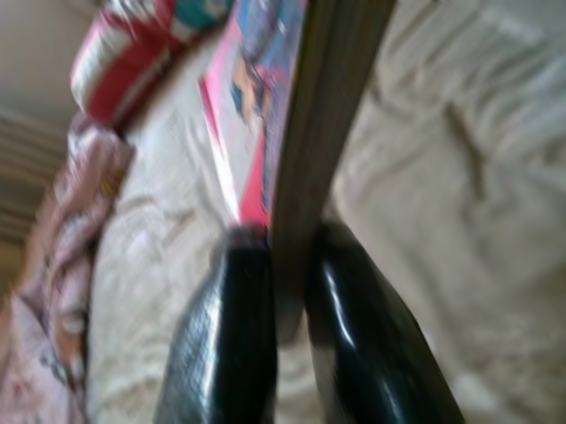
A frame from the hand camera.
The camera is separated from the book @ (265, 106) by 120 mm.
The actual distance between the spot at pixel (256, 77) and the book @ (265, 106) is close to 22 mm.
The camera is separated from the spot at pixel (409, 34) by 360 mm.
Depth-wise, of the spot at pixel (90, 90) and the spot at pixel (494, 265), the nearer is the spot at pixel (494, 265).
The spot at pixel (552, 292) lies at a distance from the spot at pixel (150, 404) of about 472 mm.
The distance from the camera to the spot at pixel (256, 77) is 135 mm.
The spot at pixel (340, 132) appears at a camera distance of 64 mm.
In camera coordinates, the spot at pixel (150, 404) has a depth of 463 mm.
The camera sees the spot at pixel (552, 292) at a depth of 192 mm.
